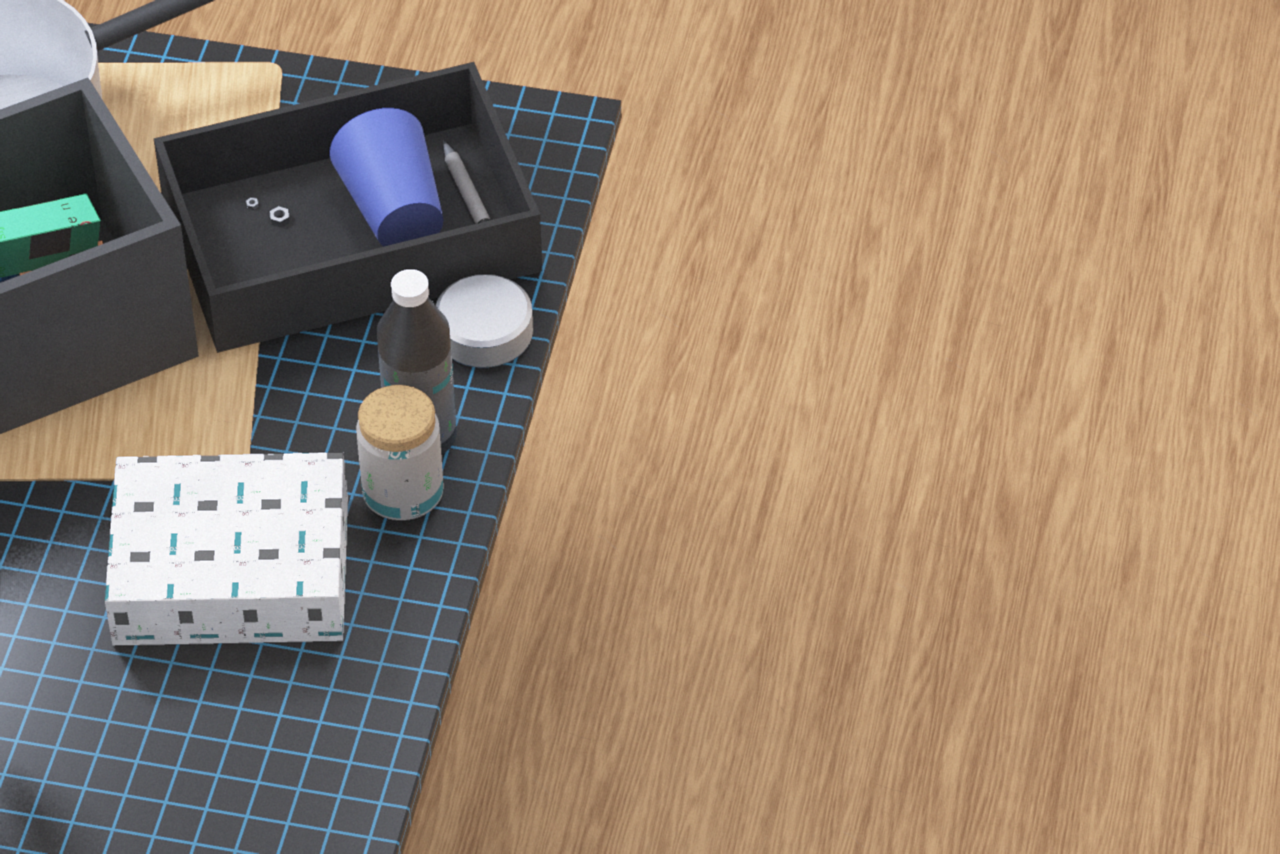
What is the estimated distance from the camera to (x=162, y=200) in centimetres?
351.3

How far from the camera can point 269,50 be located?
3.873 metres

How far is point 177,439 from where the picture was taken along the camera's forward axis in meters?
3.565

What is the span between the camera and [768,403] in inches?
179.50

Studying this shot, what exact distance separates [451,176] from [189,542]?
51.2cm

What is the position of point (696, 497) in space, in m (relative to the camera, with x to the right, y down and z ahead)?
(0.061, 0.076, 4.474)

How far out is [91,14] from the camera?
496.2 centimetres

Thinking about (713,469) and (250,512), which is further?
(713,469)

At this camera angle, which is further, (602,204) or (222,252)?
(602,204)

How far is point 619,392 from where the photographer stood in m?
4.571

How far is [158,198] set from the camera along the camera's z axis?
11.532 ft

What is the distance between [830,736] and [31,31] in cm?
112.3

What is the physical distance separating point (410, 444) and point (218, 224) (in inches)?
15.69

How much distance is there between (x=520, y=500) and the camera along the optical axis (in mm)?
4474

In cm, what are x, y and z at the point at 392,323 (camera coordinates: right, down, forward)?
(-20.6, -8.6, 344.1)

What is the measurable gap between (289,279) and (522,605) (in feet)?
2.868

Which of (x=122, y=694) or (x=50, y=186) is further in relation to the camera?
(x=50, y=186)
